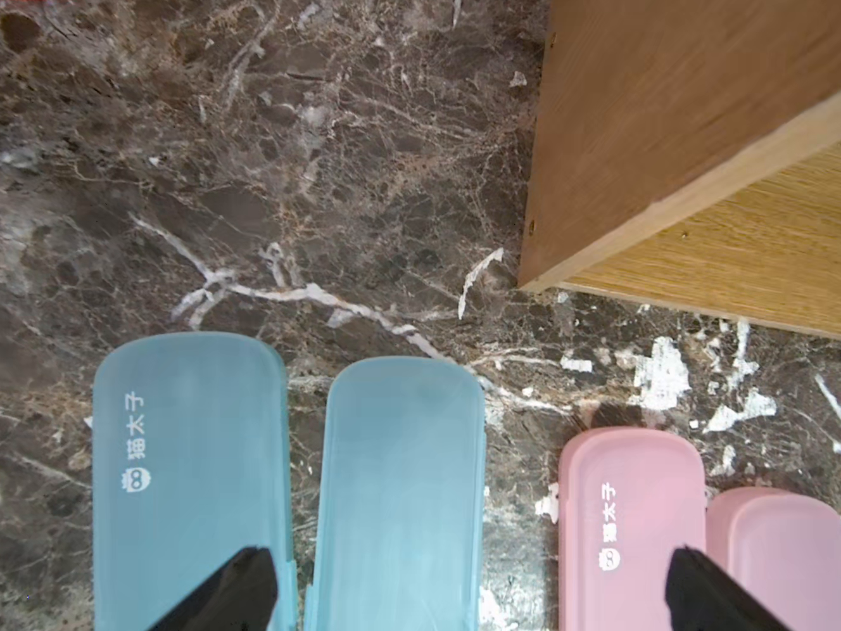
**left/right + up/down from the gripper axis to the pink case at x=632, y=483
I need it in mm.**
Right: 81 mm, then down: 72 mm.

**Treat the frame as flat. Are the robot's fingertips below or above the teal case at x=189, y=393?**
Below.

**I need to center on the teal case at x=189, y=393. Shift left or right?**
Left.

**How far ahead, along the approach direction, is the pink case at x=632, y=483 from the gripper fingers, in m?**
0.095 m.

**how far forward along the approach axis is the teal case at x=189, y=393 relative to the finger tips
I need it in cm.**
9.0 cm.

